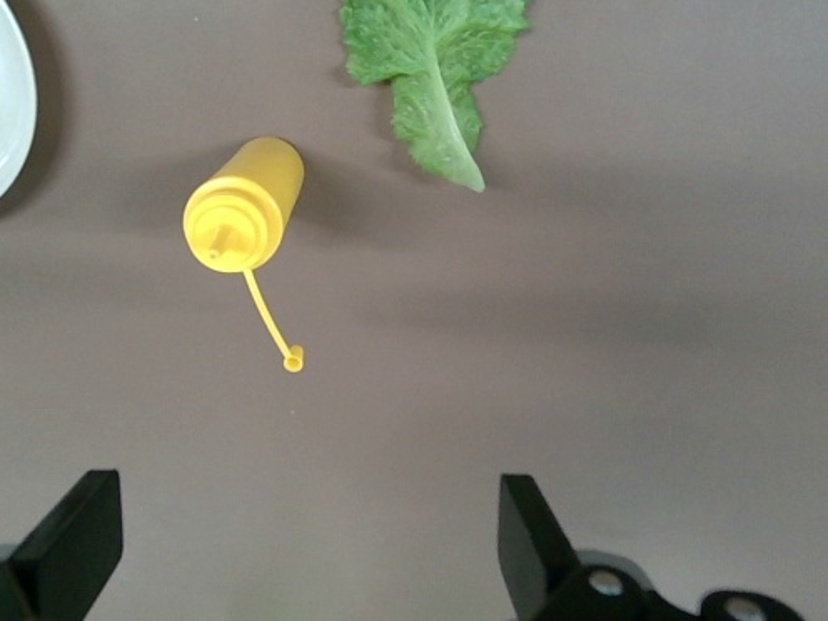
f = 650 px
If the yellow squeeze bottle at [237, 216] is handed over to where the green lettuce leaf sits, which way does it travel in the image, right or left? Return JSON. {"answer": "right"}
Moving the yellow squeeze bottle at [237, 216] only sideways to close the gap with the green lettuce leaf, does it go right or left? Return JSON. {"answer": "right"}
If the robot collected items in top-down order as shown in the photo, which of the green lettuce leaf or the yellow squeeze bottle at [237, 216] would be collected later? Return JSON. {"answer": "the yellow squeeze bottle"}
